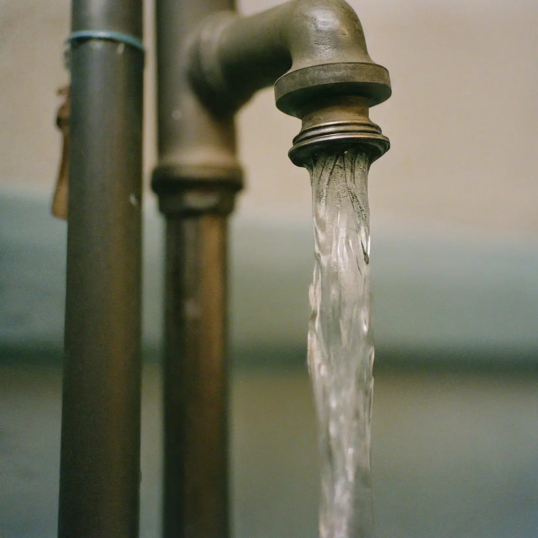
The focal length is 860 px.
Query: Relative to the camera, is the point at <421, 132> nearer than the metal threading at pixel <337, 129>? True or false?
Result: False
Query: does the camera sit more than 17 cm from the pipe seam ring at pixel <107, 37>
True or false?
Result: True
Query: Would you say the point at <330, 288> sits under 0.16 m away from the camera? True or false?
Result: False
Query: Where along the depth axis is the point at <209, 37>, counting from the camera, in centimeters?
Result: 35.1
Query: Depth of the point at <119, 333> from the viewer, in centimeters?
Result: 32.1
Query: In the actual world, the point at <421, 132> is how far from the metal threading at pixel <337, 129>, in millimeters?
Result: 128
